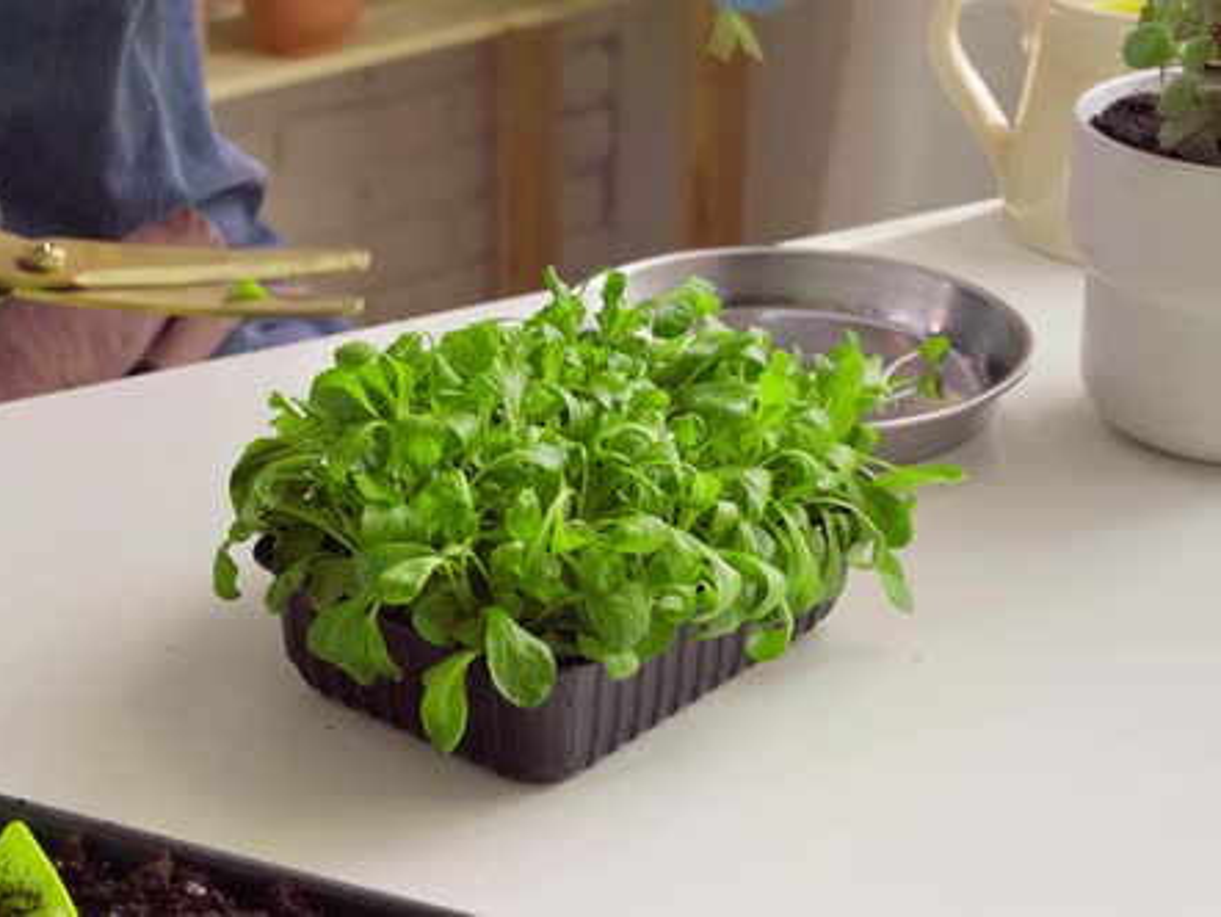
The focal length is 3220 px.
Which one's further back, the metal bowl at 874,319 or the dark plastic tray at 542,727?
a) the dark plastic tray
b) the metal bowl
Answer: b
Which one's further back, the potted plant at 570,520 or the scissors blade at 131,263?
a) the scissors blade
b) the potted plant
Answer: a
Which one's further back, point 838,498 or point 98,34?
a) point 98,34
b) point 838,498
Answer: a
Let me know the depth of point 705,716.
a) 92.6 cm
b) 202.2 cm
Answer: a
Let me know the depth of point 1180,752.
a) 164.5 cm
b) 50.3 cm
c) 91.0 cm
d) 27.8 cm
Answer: c
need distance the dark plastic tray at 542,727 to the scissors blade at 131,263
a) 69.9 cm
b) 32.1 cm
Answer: b
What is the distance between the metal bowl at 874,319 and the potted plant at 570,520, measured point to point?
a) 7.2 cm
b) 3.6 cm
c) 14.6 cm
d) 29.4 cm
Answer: d
